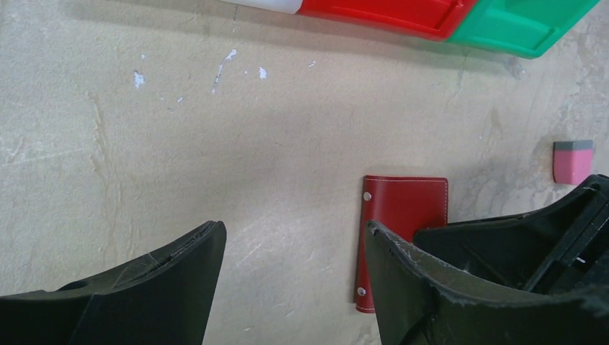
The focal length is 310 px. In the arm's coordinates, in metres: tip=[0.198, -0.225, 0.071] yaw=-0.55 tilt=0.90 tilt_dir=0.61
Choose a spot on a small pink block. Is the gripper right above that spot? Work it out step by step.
Small pink block: pixel (572, 162)
Going straight down, the gripper lands at: (254, 210)
Error right in the image ~ 0.364 m
Error up in the image ~ 0.036 m
Image right, in the arm's axes = (cos(yaw), sin(yaw)) = (cos(-0.55), sin(-0.55)) = (0.853, -0.523)
Image up, in the arm's axes = (-sin(yaw), cos(yaw)) = (0.523, 0.853)
Move = error right * image right + error up * image up = 0.364 * (0.853, -0.523) + 0.036 * (0.523, 0.853) = (0.329, -0.160) m
New position = tip + move = (0.198, -0.225) + (0.329, -0.160) = (0.527, -0.385) m
Distance to move = sqrt(0.329**2 + (-0.160)**2) = 0.366 m
Lined up (within 0.02 m)? 0.366 >= 0.02, so no
